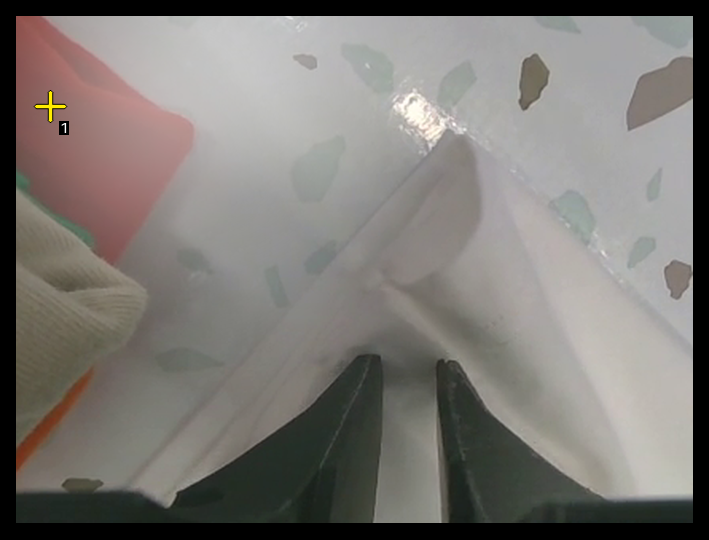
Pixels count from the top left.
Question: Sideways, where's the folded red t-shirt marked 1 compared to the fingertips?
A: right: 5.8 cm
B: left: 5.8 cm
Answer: B: left: 5.8 cm

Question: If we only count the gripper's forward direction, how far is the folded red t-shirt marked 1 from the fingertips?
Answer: 0.9 cm

